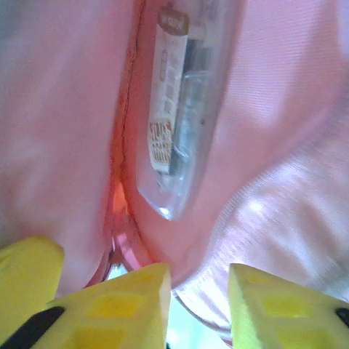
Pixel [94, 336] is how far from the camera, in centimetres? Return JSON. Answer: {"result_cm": 6.2}
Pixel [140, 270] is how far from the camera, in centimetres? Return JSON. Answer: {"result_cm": 8.6}
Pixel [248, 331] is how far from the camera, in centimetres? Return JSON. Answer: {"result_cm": 6.1}
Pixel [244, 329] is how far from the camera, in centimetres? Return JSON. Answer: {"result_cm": 6.6}
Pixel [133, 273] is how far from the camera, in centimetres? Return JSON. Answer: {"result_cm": 8.4}
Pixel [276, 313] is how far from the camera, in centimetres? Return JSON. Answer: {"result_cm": 7.1}
